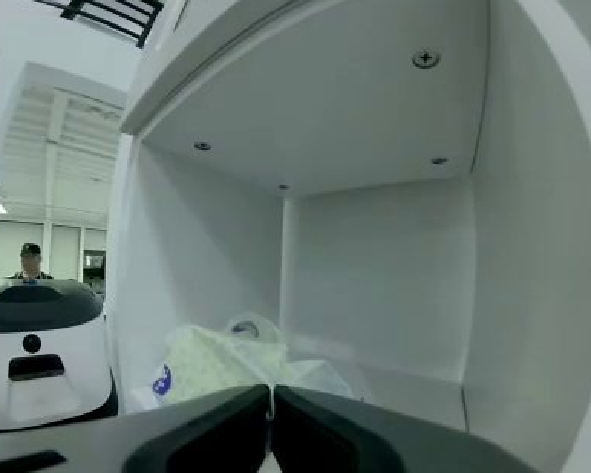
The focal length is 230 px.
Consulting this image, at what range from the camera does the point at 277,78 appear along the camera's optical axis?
0.131 meters

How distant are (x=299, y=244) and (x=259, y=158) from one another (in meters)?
0.151

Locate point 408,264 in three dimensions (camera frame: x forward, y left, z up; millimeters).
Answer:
(259, -133, -29)

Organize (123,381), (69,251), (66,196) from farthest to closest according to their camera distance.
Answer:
(69,251)
(66,196)
(123,381)

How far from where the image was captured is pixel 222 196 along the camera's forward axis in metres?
0.259

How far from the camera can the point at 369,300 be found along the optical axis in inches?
10.91

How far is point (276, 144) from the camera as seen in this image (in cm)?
20.9

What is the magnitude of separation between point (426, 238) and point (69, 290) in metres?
0.904

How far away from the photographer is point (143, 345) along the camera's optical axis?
16.5cm

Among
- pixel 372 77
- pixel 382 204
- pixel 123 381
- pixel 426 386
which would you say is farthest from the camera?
pixel 382 204

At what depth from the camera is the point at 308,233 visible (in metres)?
0.341

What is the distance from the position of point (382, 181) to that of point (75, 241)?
620.8cm

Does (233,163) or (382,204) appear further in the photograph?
(382,204)

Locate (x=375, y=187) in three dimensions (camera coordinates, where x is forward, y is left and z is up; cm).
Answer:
(29.4, -10.3, 6.4)

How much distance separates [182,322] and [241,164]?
0.176 meters

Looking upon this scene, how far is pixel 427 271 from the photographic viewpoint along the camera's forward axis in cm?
24.5

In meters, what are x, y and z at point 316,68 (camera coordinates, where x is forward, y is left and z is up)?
(0.122, -0.013, 0.097)

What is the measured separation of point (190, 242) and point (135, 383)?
146 mm

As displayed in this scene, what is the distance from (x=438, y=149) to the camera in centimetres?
18.9

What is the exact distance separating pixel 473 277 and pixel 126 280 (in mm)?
340

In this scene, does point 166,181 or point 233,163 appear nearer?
point 166,181

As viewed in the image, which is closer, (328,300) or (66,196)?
(328,300)

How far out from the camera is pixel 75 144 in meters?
1.891
